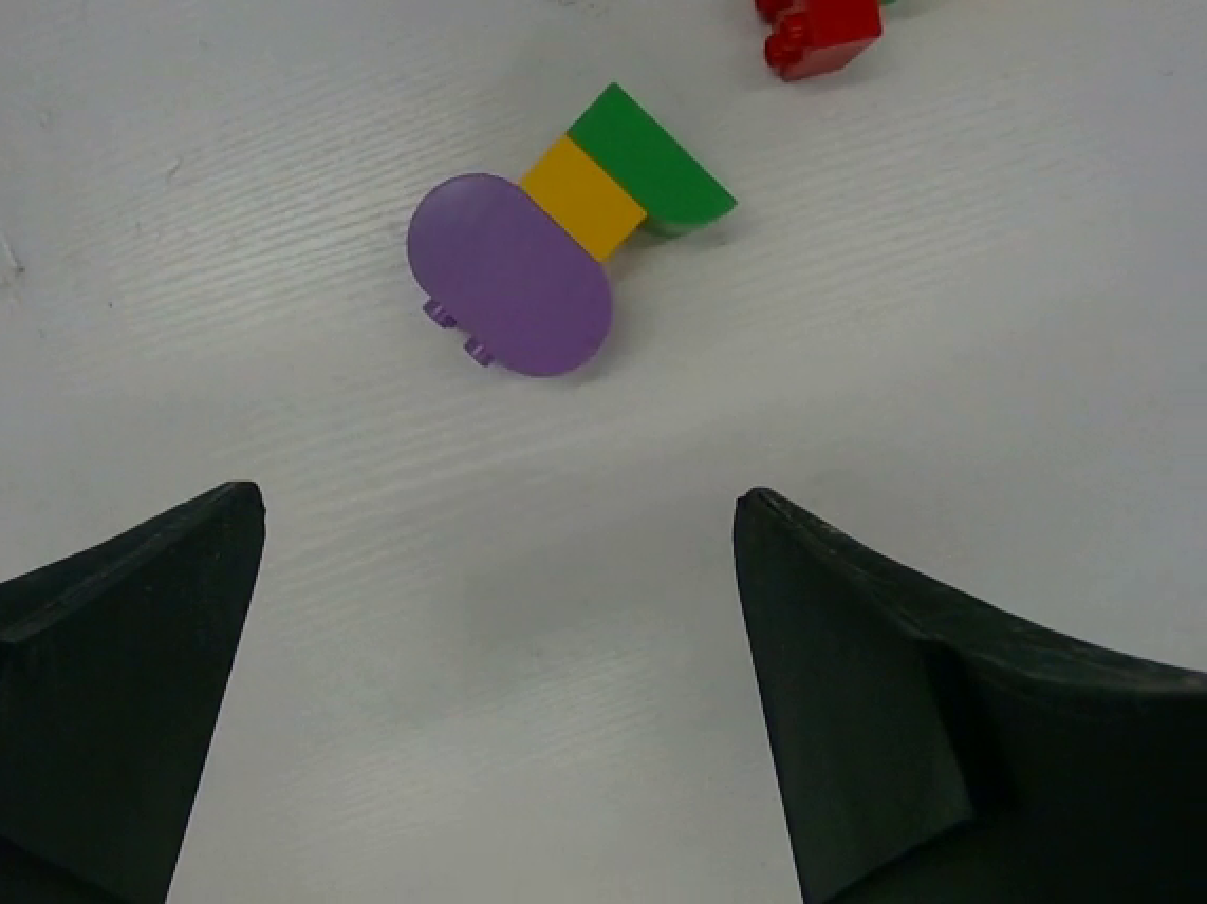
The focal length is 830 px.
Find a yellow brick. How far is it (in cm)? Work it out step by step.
Pixel: (588, 201)
Edge pixels: (542, 158), (624, 240)
Size in the image = sqrt((624 - 542)^2 + (240 - 158)^2) = 116 px
Real size: about 3.1 cm
Depth = focal length * real size / size in the image = 830 * 3.1 / 116 = 22.2 cm
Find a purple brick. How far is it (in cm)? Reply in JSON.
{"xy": [512, 275], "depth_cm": 22.5}
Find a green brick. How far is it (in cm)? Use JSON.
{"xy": [656, 163], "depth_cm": 22.3}
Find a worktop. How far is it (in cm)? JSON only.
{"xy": [174, 144], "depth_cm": 25.4}
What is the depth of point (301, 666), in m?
0.270
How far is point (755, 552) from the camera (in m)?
0.134
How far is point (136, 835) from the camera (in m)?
0.103
